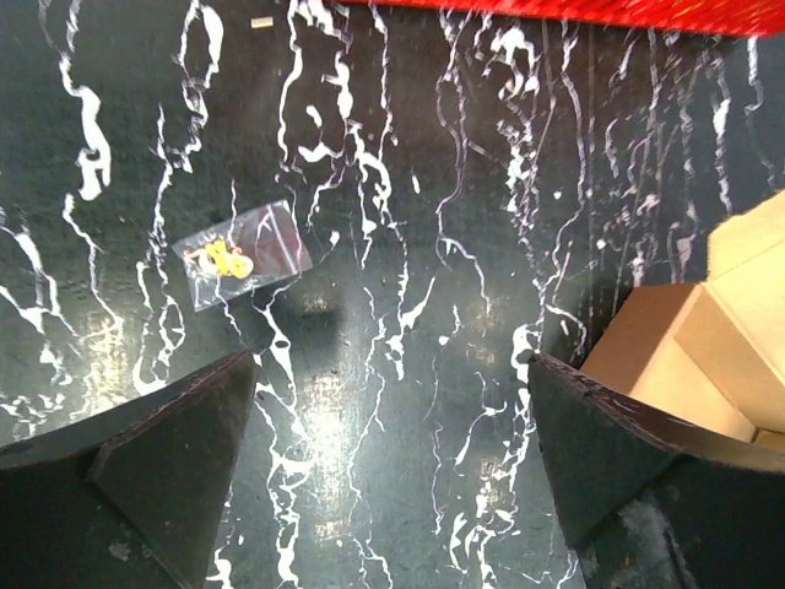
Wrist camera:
Input: Determine whether the cardboard at x=696, y=350 is within 10 centimeters of the end-effector fingertips.
Output: No.
Input: if the hand moves 48 centimeters straight ahead, does it still fall short of the red basket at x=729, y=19
Output: No.
Input: so is the red basket left of the tool tip or what
Output: No.
